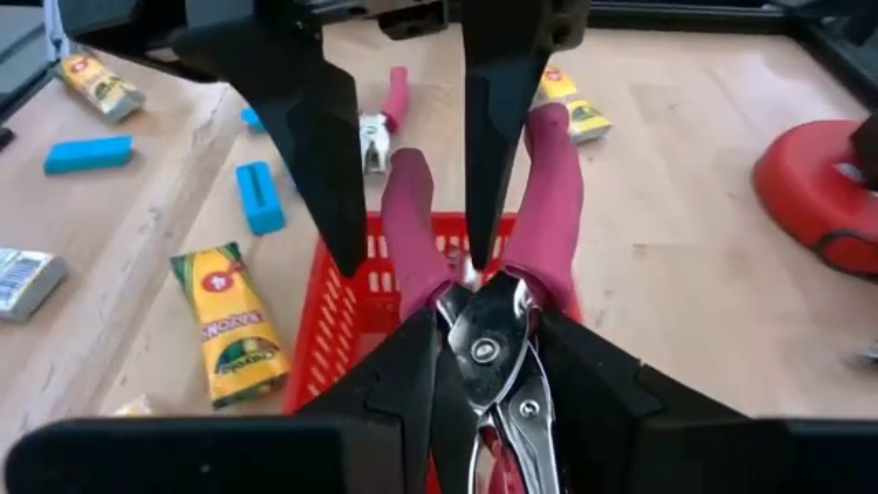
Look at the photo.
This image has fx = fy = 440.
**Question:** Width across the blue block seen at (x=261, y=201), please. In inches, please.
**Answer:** ~0.9in

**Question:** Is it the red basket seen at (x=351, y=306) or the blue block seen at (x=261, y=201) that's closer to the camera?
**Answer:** the red basket

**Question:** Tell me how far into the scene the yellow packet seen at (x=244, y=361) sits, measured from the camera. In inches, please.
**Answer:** ~8.0in

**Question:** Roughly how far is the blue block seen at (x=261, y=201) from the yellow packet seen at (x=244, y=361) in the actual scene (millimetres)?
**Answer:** ~118mm

